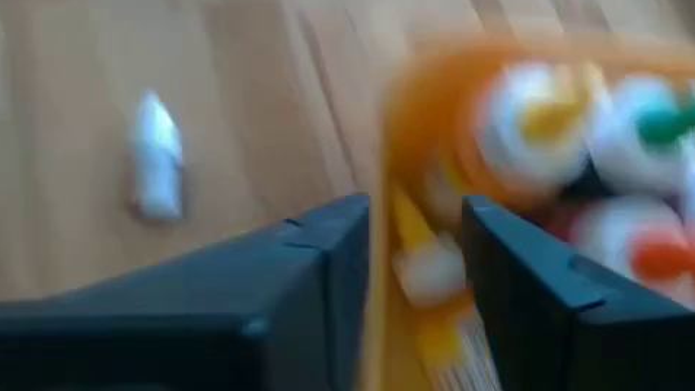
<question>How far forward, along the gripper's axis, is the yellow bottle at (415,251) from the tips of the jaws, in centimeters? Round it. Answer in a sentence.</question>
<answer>In the pointing direction, the distance still to close between the jaws and the yellow bottle at (415,251) is 5 centimeters.</answer>
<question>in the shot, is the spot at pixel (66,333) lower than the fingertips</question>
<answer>Yes.</answer>
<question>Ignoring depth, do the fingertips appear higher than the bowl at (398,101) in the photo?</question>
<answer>No.</answer>
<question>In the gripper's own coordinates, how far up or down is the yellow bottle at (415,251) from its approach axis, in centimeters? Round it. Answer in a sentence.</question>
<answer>The up/down offset of the yellow bottle at (415,251) from the tool axis, in gripper coordinates, is 5 centimeters down.</answer>
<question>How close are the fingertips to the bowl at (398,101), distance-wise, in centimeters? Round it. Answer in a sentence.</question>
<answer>The Euclidean distance from the gripper fingertips to the bowl at (398,101) is 6 centimeters.</answer>
